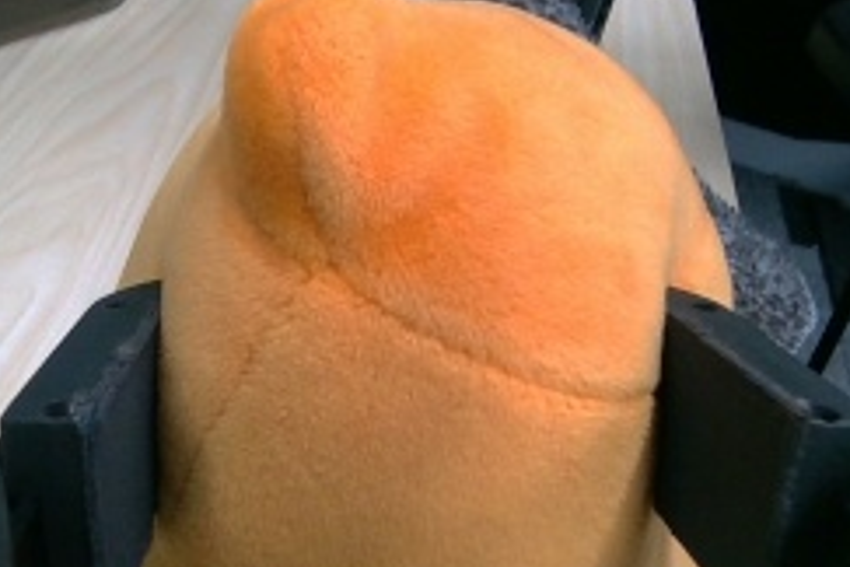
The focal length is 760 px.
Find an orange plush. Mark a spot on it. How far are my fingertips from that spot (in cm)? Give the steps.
Where the fingertips would meet: at (397, 334), depth ≈ 11.4 cm
Orange plush: at (428, 232), depth ≈ 7.9 cm
Forward = object depth − fingertip depth = 7.9 − 11.4 = -3.5 cm
Right of the fingertips ≈ 0.0 cm
Down from the fingertips ≈ -1.3 cm
Total distance = √(forward² + right² + down²) = √((-3.5)² + 0.0² + (-1.3)²) = 3.7 cm
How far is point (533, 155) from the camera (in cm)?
8.2
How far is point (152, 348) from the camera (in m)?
0.09
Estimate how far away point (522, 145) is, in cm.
8.2
